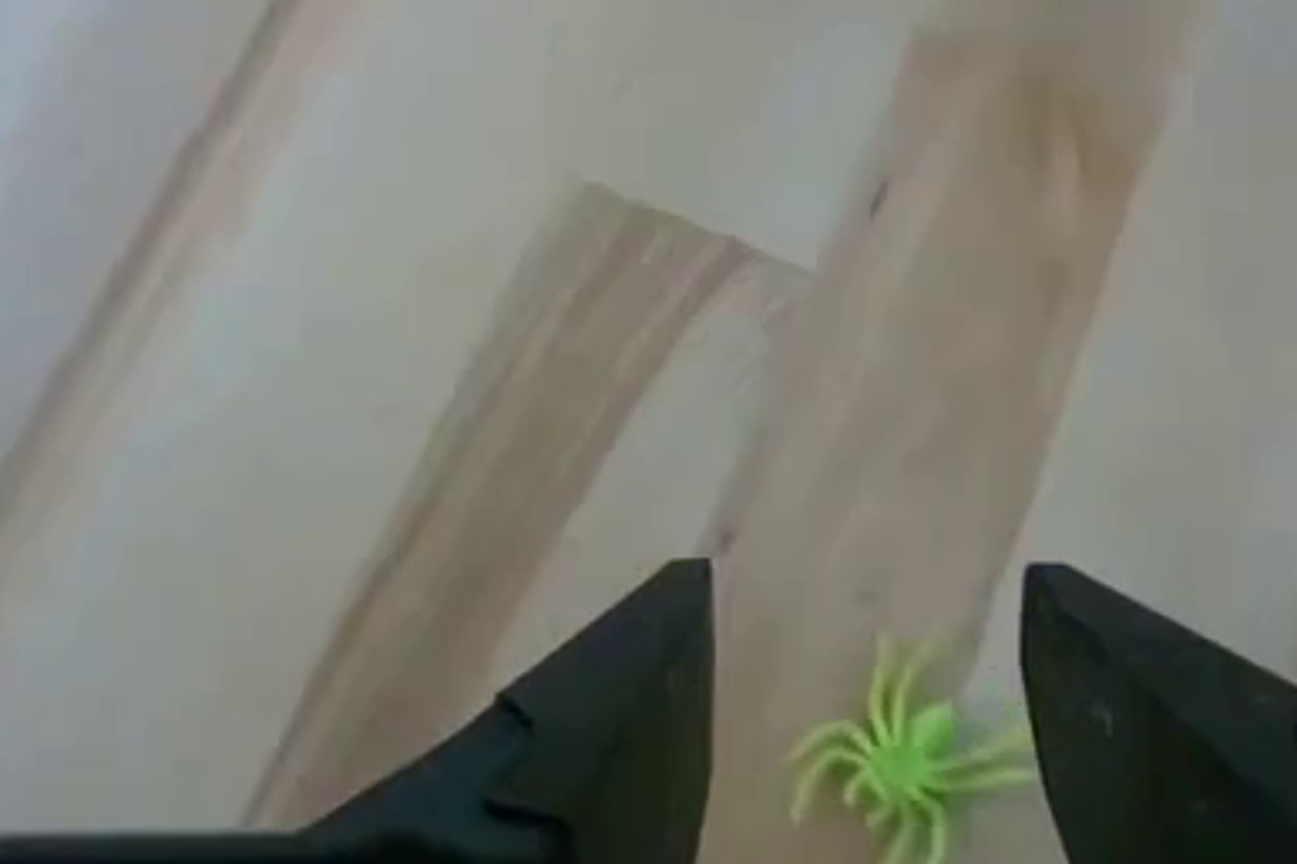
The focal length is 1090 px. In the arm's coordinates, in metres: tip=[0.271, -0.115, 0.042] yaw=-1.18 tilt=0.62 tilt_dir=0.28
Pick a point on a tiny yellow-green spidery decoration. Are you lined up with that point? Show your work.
Tiny yellow-green spidery decoration: at (892, 751)
Where the gripper would land if it went straight down: (814, 644)
Error right in the picture ≈ 0.010 m
Error up in the picture ≈ -0.015 m
Picture right, in the arm's axes = (cos(yaw), sin(yaw)) = (cos(-1.18), sin(-1.18)) = (0.381, -0.925)
Picture up, in the arm's axes = (-sin(yaw), cos(yaw)) = (0.925, 0.381)
Move = error right * picture right + error up * picture up = 0.010 * (0.381, -0.925) + (-0.015) * (0.925, 0.381) = (-0.010, -0.015) m
Target = tip + move = (0.271, -0.115) + (-0.010, -0.015) = (0.261, -0.130) m
Length of the move = sqrt((-0.010)^2 + (-0.015)^2) = 0.018 m
Lined up (within 0.02 m)? 0.018 < 0.02, so yes
